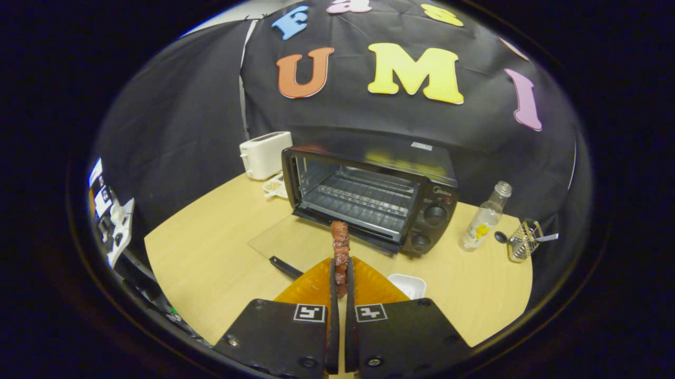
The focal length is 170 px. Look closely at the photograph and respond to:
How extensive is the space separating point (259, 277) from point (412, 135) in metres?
0.657

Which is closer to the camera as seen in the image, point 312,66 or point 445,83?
point 445,83

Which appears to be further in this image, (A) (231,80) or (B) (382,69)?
(A) (231,80)

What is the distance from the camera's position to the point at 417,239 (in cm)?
28.4

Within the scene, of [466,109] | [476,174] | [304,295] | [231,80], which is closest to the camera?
[304,295]

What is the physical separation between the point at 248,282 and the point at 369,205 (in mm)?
358

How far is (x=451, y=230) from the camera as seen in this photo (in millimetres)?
388

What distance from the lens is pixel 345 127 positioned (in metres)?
0.620

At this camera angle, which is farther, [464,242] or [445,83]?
[445,83]

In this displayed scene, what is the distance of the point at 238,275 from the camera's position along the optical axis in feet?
0.921

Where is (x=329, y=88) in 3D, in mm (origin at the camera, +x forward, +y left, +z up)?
(552, 38, 465)

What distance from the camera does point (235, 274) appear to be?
0.924ft

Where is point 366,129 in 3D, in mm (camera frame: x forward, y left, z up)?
(591, -102, 270)

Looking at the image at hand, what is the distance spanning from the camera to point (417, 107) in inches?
18.58

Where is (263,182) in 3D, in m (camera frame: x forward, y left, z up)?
(0.641, 0.307, 0.045)

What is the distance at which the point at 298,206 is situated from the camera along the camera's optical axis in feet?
1.386

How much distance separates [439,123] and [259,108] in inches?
32.74

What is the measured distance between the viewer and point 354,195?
46.2 cm

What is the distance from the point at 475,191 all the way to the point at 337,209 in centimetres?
54.2

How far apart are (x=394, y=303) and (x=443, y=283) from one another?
304 millimetres

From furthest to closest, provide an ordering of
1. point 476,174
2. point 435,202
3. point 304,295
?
1. point 476,174
2. point 435,202
3. point 304,295

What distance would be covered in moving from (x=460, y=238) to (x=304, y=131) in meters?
0.737

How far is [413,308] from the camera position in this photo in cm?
5.8
